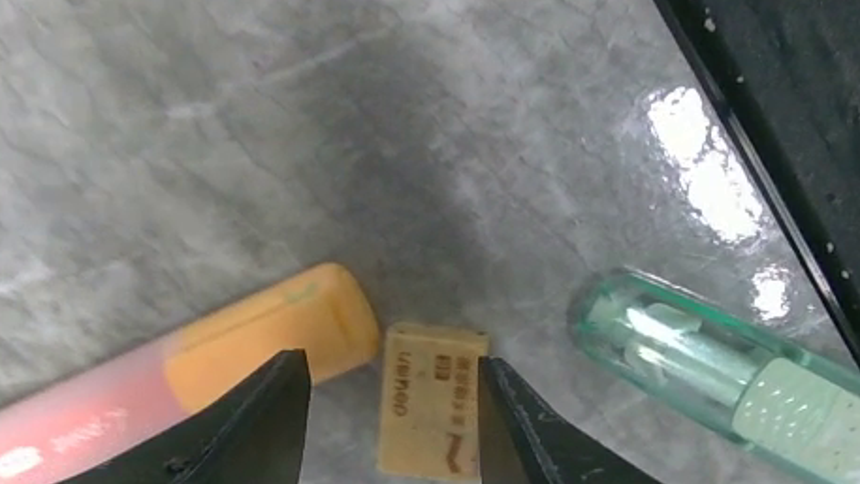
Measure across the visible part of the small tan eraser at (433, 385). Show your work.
True size: about 3.4 cm
Edge pixels: (426, 477), (438, 326)
Size in the image = sqrt((438 - 426)^2 + (477 - 326)^2) = 151 px
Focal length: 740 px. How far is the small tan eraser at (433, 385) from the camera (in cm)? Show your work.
Depth = focal length * true size / size in the image = 740 * 3.4 / 151 = 16.7 cm
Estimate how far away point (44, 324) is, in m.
0.182
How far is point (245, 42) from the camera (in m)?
0.163
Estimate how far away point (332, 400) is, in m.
0.177
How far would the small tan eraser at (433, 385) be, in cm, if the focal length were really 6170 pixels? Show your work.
Depth = focal length * true size / size in the image = 6170 * 3.4 / 151 = 138.9 cm
